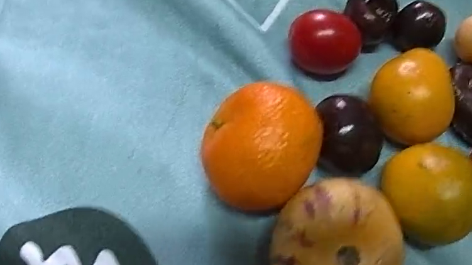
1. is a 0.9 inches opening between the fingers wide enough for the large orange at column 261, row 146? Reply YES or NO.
NO.
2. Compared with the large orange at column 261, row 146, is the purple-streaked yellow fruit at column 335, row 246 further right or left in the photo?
right
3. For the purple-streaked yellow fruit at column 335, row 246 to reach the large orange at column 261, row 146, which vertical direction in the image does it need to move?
up
